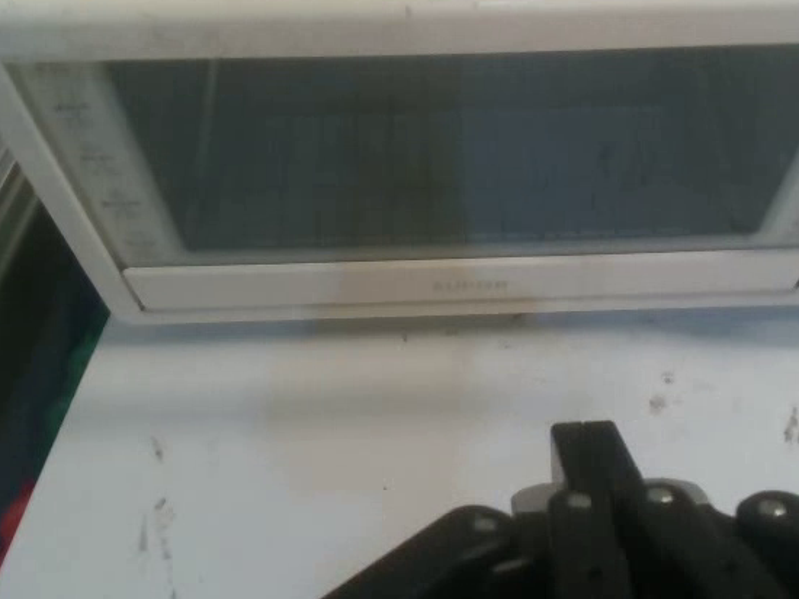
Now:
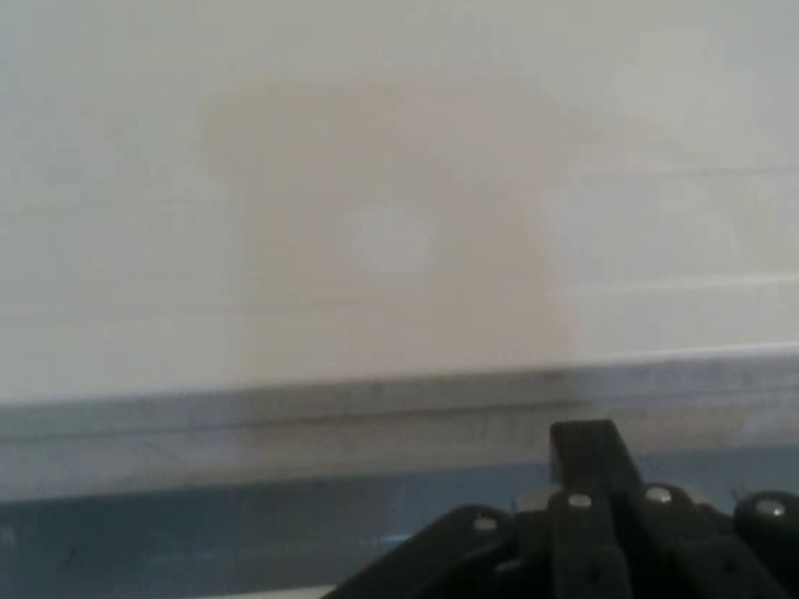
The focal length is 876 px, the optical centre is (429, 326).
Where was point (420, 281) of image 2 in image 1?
out of view
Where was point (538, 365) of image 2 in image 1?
out of view
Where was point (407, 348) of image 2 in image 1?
out of view
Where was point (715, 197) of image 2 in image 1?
out of view
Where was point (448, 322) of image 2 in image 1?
out of view
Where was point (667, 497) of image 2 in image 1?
on the gripper
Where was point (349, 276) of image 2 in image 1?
out of view
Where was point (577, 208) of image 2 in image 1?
out of view
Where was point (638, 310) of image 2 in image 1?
out of view
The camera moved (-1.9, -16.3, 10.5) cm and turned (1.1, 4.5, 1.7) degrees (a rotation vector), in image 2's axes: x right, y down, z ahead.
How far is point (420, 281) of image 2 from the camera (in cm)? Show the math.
Same point in image 1: out of view, so can't triangulate
Depth by eye ≈ 21.2 cm
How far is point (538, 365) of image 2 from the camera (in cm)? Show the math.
Same point in image 1: out of view, so can't triangulate
Depth by eye ≈ 20.0 cm
